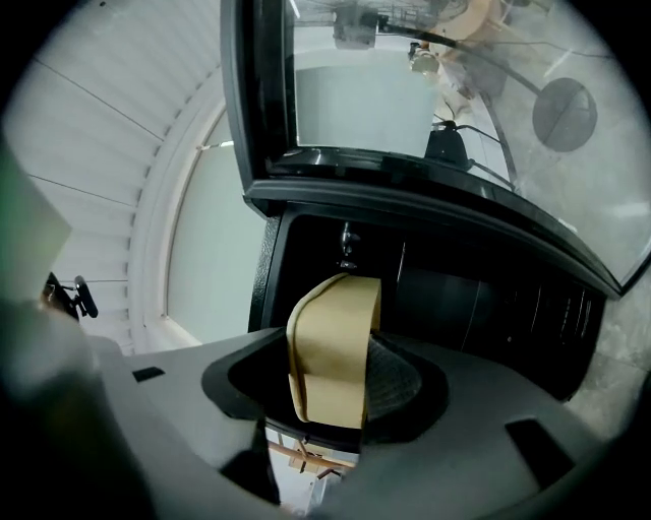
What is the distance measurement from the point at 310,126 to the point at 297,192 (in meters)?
0.05

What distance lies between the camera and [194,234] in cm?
101.5

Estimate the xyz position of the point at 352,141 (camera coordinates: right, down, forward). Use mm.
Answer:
(19, -87, 100)

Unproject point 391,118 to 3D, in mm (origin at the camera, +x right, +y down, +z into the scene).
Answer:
(47, -101, 85)

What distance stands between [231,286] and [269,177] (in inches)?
41.02

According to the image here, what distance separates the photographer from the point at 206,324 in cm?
95.1

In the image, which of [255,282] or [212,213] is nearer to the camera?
[255,282]

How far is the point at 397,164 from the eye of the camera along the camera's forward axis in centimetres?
9.8

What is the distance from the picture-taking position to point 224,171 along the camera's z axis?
101.2cm

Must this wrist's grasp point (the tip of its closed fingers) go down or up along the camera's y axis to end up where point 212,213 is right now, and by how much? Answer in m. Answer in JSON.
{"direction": "up", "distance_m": 0.378}

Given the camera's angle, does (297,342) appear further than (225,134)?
No

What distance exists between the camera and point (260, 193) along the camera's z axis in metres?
0.12

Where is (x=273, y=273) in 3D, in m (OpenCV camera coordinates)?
(-0.064, 0.021, 0.175)

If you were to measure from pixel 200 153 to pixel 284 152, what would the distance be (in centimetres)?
179.1

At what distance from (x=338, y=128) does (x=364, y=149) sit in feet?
0.09

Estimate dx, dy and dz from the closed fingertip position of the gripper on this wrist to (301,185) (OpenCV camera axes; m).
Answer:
(-0.013, -0.110, 0.010)

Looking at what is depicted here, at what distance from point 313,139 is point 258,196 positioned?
68mm

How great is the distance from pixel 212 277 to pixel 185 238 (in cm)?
48.8

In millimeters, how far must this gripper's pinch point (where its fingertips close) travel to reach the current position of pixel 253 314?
113

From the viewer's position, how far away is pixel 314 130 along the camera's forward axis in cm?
9.9

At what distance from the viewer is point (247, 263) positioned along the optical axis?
36.23 inches

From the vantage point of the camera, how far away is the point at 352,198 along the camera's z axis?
0.11 metres

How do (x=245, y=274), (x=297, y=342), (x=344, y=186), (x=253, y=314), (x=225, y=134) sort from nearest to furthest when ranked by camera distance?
(x=297, y=342), (x=344, y=186), (x=253, y=314), (x=245, y=274), (x=225, y=134)

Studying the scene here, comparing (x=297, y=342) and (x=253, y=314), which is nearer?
(x=297, y=342)

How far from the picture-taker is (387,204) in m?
0.10

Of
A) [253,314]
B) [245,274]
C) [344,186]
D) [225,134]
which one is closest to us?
[344,186]

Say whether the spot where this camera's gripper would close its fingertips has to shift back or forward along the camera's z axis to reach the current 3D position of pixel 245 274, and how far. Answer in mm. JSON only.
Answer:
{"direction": "forward", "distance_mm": 811}
